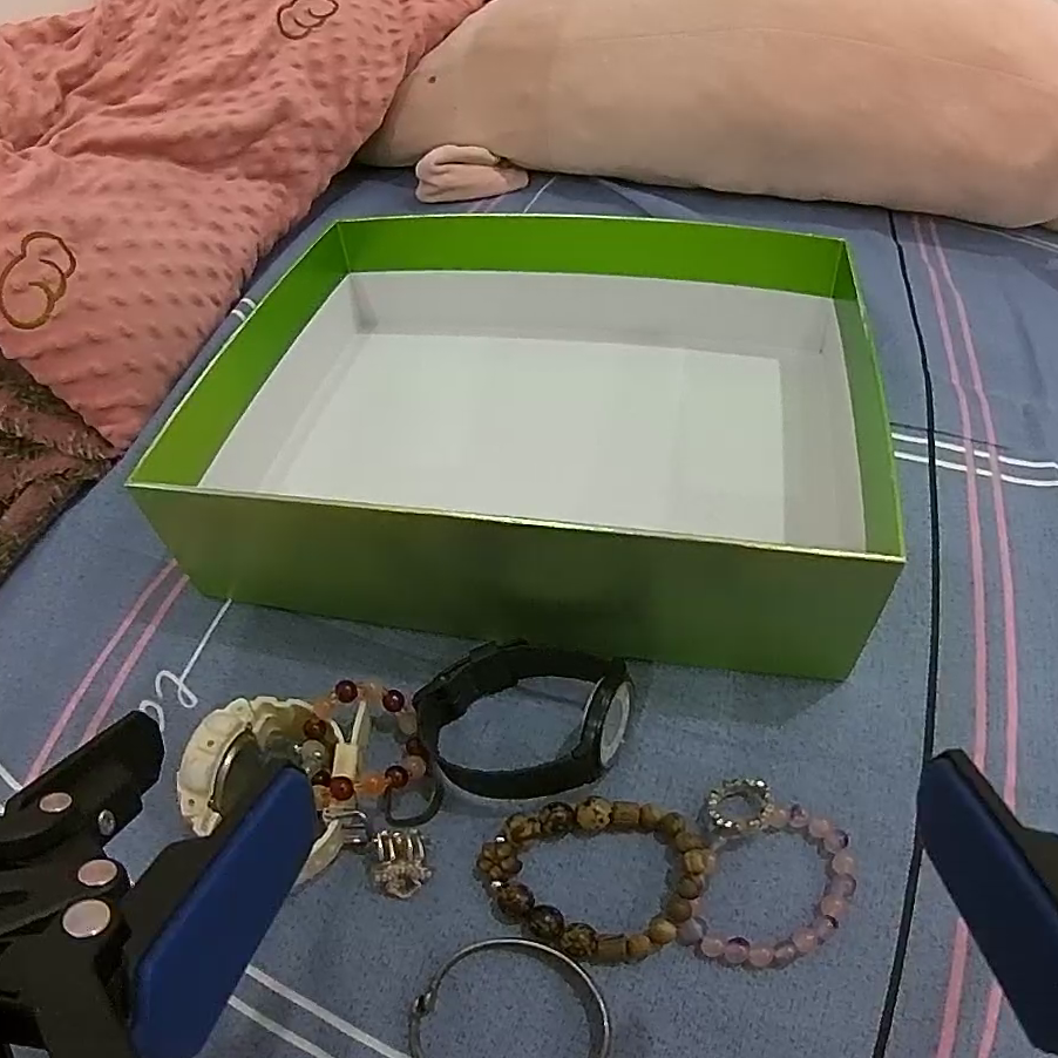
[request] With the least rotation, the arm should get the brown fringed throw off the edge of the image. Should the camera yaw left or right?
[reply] Right
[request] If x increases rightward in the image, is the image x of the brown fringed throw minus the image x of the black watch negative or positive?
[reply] Negative
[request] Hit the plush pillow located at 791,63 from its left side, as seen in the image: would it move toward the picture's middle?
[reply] No
